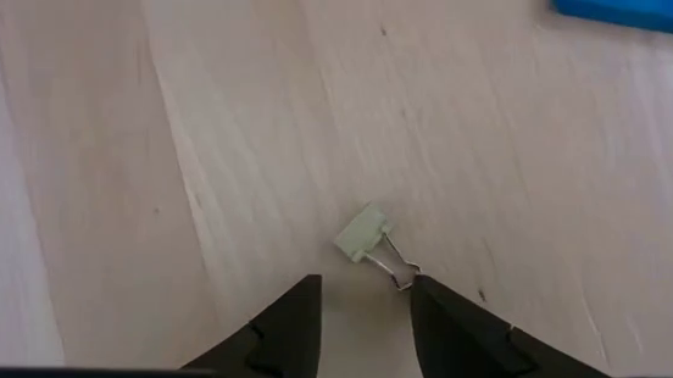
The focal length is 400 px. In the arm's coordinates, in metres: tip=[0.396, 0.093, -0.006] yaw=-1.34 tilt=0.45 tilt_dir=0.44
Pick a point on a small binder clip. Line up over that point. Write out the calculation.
Small binder clip: pixel (370, 227)
Going straight down, the gripper lands at: (368, 291)
Offset right in the picture ≈ 0.001 m
Offset up in the picture ≈ 0.017 m
Picture right, in the arm's axes = (cos(yaw), sin(yaw)) = (cos(-1.34), sin(-1.34)) = (0.229, -0.973)
Picture up, in the arm's axes = (-sin(yaw), cos(yaw)) = (0.973, 0.229)
Move = offset right × picture right + offset up × picture up = 0.001 × (0.229, -0.973) + 0.017 × (0.973, 0.229) = (0.017, 0.003) m
Goal = tip + move = (0.396, 0.093) + (0.017, 0.003) = (0.413, 0.096) m
Length of the move = √(0.017² + 0.003²) = 0.017 m
Lined up already (within 0.02 m)? 0.017 < 0.02, so yes
